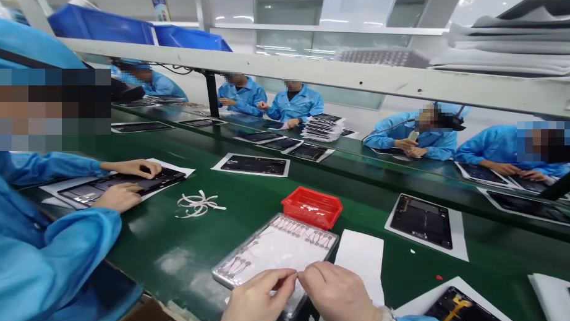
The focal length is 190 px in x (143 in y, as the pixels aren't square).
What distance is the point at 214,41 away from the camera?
635mm

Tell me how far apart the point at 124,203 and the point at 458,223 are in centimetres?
91.9

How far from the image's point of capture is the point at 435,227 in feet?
1.631

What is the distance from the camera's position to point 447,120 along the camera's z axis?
3.163 ft

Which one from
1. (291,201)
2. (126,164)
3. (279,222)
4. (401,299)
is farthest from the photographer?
(126,164)

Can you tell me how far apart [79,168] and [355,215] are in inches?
31.89

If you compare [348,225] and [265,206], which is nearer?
[348,225]

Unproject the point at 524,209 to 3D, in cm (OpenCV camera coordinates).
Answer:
(94.9, 25.8, 63.2)

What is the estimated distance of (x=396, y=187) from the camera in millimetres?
743

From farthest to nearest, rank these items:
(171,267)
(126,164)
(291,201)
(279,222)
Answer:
(126,164), (291,201), (279,222), (171,267)

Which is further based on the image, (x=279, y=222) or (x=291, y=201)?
(x=291, y=201)

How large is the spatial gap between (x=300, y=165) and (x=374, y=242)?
51.2 centimetres

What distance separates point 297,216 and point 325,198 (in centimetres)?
10.6

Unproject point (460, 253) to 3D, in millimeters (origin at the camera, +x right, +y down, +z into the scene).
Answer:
(441, 309, 406)

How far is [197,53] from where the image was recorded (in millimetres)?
531

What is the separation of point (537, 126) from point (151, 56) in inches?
79.85

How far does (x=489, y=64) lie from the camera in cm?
25.8

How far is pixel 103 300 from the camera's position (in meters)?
0.498

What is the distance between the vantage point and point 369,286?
301 mm

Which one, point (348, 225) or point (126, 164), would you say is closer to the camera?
point (348, 225)

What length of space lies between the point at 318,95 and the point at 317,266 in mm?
1626

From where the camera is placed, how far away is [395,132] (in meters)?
1.199

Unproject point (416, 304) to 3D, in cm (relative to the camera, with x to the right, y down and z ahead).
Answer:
(23.1, 33.6, 28.1)
